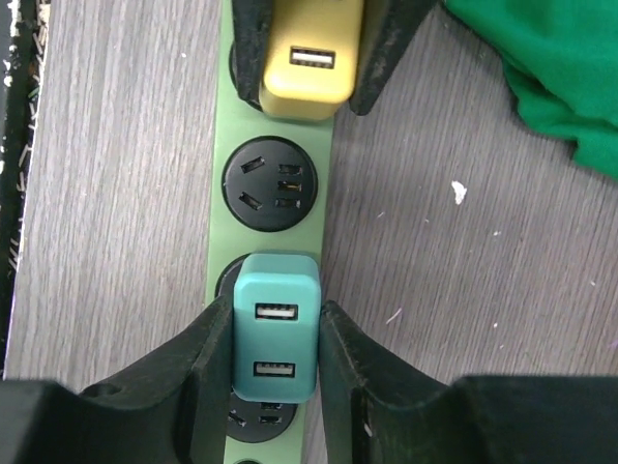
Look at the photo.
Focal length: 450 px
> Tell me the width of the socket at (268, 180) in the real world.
3.6 centimetres
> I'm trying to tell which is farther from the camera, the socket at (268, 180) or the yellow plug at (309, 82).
The socket
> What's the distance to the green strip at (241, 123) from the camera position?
16.8 centimetres
